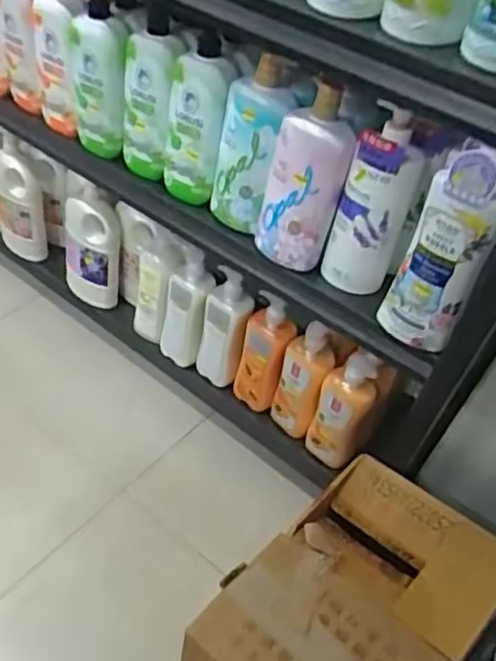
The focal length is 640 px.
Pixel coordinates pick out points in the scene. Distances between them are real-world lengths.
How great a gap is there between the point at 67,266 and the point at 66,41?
0.480 meters

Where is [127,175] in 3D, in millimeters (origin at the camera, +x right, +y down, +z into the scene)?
(-220, -256, 1196)

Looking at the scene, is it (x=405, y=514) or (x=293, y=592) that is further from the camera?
(x=405, y=514)

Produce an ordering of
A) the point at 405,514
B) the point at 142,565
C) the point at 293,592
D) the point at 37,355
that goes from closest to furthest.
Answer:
the point at 293,592 → the point at 405,514 → the point at 142,565 → the point at 37,355

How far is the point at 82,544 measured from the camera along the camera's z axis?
133.2 cm

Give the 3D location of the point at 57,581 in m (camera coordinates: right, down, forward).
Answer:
(-0.421, 0.561, 1.304)

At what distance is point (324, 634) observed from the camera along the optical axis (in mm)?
905

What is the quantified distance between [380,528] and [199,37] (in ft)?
2.581

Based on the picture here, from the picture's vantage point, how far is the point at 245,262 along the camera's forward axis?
113.3 cm

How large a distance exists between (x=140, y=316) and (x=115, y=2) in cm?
55.2

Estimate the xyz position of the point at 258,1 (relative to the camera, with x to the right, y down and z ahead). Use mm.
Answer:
(0, -371, 884)

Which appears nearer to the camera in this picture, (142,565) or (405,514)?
(405,514)

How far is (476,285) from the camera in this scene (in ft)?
2.989

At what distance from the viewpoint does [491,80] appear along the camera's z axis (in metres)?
0.794

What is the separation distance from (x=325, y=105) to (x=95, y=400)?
83.6 cm

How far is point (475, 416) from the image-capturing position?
113.6 cm

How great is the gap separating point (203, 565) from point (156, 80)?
2.900 ft

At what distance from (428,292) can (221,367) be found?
51.4cm

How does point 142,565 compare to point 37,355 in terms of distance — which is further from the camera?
point 37,355

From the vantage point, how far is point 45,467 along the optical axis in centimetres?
136.9

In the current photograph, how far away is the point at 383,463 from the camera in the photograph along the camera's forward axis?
111.0 cm

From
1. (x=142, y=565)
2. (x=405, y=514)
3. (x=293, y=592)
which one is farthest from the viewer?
(x=142, y=565)

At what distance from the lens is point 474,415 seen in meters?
1.136
